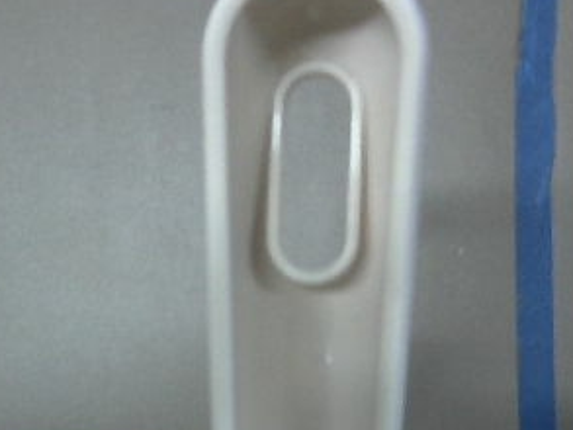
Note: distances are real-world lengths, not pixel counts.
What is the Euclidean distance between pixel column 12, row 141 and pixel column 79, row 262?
44 mm

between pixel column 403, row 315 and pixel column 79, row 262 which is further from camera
pixel column 79, row 262

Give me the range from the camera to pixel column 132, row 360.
267 mm

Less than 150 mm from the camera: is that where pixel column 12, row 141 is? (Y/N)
N

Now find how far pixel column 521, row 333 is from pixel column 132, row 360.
113 mm

